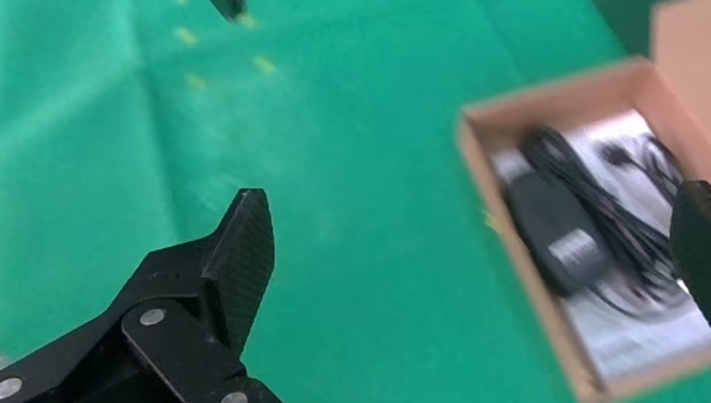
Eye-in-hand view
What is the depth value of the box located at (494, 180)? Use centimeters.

52.3cm.

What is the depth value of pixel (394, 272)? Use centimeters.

50.4cm.

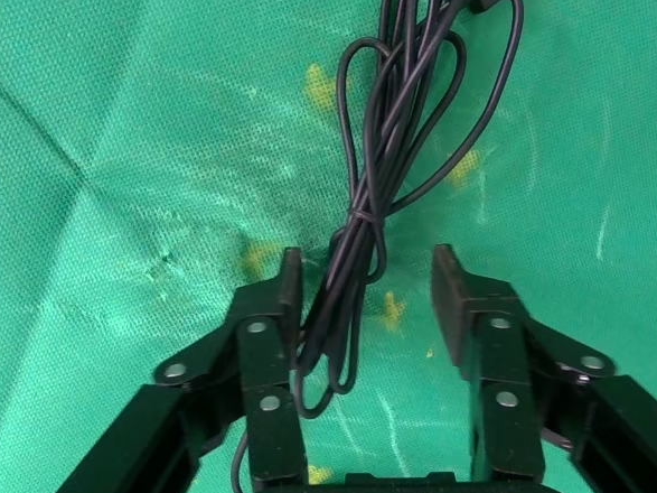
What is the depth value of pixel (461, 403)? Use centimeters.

20.9cm.

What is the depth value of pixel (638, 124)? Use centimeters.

18.6cm.

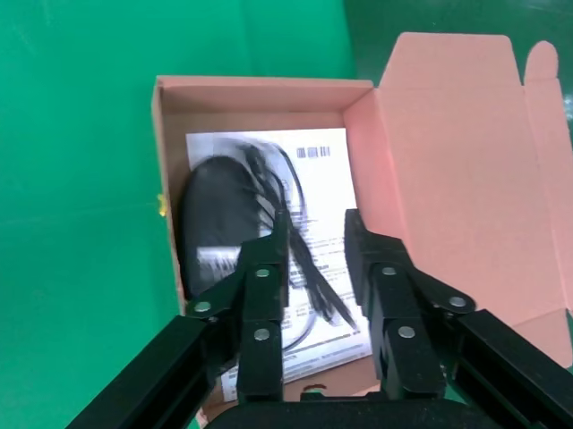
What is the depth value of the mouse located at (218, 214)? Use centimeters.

30.7cm.

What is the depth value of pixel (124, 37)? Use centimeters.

31.4cm.

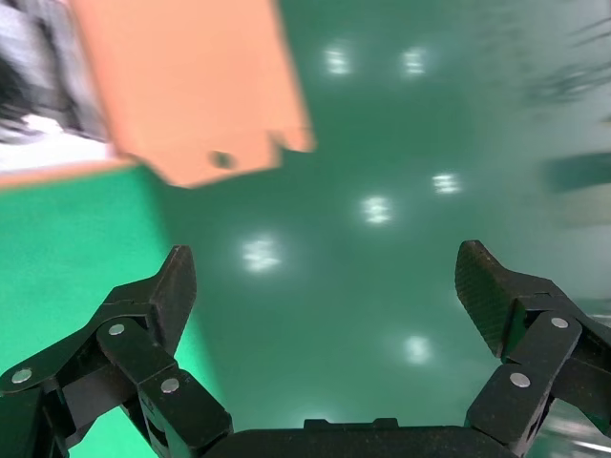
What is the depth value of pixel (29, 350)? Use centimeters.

36.9cm.

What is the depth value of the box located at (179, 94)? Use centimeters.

42.8cm.

